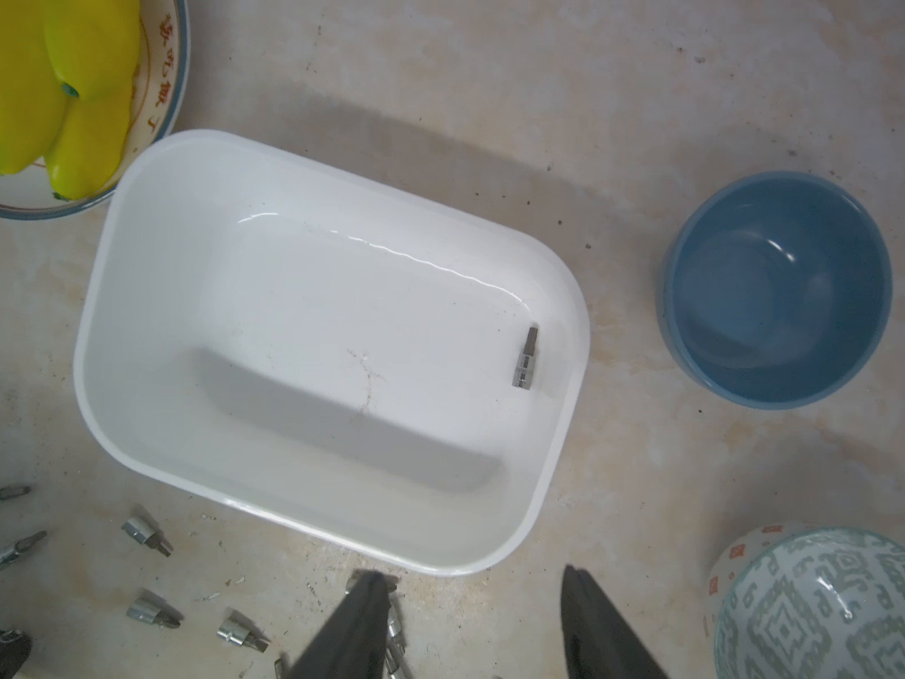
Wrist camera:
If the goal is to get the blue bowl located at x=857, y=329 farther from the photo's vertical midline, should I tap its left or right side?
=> Left
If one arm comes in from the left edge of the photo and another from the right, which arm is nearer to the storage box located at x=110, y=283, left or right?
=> Left
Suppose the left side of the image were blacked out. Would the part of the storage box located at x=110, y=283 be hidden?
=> Yes
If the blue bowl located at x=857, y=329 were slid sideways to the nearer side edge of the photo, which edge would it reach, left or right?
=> Right
